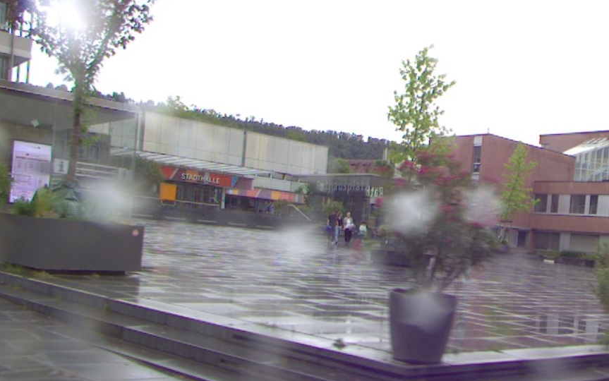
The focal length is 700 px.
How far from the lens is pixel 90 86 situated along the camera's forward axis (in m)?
11.6

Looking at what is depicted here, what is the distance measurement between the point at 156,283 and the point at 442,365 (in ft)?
19.3

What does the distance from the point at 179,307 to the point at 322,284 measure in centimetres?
492

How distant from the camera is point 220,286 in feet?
35.8

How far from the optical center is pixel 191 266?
14.6m

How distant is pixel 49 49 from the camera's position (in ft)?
38.4

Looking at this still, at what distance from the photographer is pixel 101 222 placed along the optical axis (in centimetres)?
1119

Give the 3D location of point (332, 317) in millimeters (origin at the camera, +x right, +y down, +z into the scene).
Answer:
(334, 1462, 8393)

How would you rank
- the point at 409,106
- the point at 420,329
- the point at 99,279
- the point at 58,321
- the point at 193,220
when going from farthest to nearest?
the point at 193,220 > the point at 409,106 > the point at 99,279 > the point at 58,321 > the point at 420,329

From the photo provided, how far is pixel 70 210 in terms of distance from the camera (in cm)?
1101

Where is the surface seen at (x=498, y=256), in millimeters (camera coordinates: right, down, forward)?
(1663, 534, 5800)

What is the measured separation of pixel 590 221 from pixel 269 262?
43.9 m

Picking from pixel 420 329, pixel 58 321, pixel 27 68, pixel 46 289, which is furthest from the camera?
pixel 27 68

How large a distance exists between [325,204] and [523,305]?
41470 millimetres

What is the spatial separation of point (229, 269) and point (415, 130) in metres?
9.55

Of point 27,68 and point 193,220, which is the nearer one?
point 193,220

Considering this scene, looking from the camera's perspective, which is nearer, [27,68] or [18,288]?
[18,288]

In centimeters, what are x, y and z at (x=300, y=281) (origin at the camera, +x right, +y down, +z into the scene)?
(-4, 164, 1318)

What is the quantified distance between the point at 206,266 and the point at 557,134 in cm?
6398

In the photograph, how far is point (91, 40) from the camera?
11650mm

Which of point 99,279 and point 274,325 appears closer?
point 274,325

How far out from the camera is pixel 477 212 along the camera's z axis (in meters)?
5.41

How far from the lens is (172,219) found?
44.2 metres
